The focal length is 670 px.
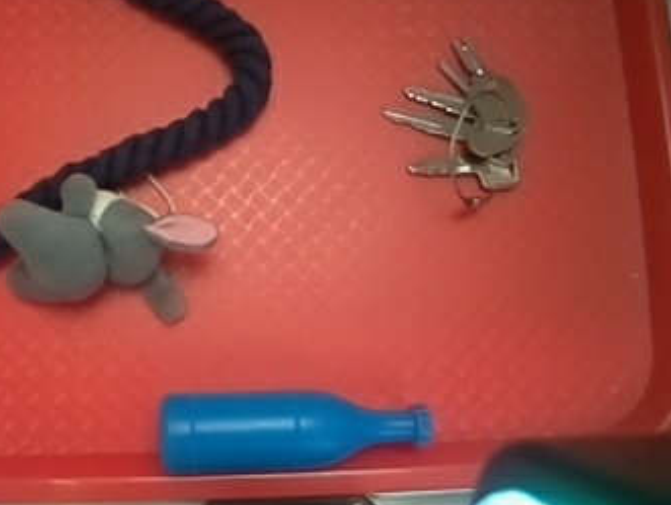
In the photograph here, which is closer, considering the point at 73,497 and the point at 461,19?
the point at 73,497

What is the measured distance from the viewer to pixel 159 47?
1.010ft

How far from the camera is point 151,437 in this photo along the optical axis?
0.278m

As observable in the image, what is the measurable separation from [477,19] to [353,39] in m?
0.061

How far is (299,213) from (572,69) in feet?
0.493

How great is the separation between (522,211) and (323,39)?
4.81 inches

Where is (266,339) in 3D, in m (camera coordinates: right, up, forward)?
(-0.030, -0.038, 0.295)

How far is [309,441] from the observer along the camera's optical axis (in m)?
0.267

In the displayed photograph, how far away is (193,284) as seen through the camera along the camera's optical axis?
0.292 metres

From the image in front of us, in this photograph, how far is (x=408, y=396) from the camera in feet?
0.992

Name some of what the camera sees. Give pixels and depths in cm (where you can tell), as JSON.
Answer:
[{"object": "blue bottle", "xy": [284, 433], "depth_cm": 26.4}, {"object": "keys", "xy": [473, 134], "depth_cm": 32.1}, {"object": "dark blue rope", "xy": [252, 86]}, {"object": "grey plush mouse", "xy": [80, 248], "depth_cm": 26.6}]

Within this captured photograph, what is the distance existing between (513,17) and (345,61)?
0.086 metres

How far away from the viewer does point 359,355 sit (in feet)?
0.988

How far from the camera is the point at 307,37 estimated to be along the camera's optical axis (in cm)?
32.1

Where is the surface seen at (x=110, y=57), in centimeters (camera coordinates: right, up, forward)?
(-10.2, 9.1, 30.3)

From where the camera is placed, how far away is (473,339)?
0.312 meters
